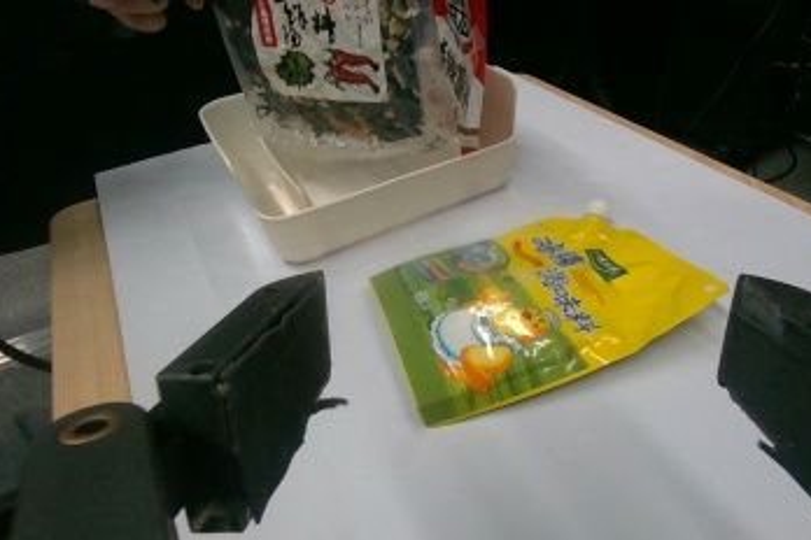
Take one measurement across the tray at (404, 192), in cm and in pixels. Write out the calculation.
Physical span ≈ 23.9 cm
Edge pixels: (238, 181), (514, 153)
Span in the image = √((514 - 238)² + (181 - 153)²) = 277 px
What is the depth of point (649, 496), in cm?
24.6
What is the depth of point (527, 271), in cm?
34.5
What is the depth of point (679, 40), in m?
1.45
